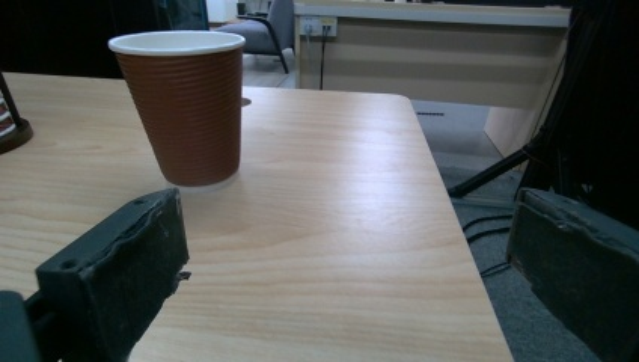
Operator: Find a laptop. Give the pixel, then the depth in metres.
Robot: laptop not found
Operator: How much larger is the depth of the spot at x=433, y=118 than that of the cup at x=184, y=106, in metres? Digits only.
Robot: 2.14
